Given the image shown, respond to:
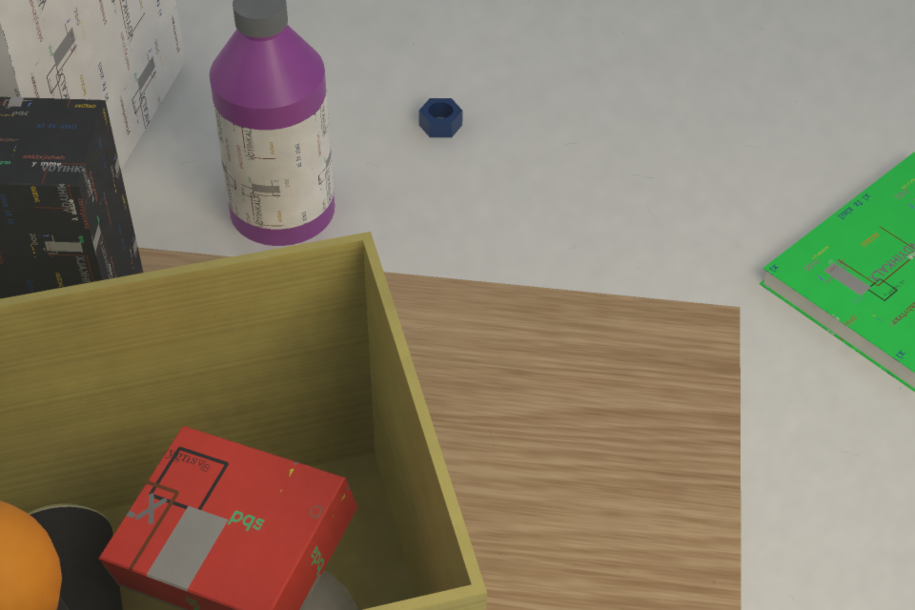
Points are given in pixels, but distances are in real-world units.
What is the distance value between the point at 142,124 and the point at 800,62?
464 mm

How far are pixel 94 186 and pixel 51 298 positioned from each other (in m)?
0.097

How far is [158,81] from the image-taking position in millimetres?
992

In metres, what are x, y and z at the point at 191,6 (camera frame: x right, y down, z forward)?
(-0.197, -0.221, 1.080)

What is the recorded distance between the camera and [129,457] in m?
0.750

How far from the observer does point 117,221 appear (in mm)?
781

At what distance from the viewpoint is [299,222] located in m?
0.903

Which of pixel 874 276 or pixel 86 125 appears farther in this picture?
pixel 874 276

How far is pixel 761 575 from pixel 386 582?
0.195 m

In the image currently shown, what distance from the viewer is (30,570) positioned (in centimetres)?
59.6

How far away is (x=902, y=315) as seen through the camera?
86.0cm

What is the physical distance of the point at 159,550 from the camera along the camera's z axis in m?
0.644

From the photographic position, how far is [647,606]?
2.440 feet

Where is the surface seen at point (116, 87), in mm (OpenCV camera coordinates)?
(-217, -138, 926)

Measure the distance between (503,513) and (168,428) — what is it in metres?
0.183

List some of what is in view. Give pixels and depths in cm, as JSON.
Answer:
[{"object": "box", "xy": [229, 528], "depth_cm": 64.6}]

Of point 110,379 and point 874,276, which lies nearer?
point 110,379

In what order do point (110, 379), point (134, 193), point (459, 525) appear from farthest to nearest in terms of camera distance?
1. point (134, 193)
2. point (110, 379)
3. point (459, 525)
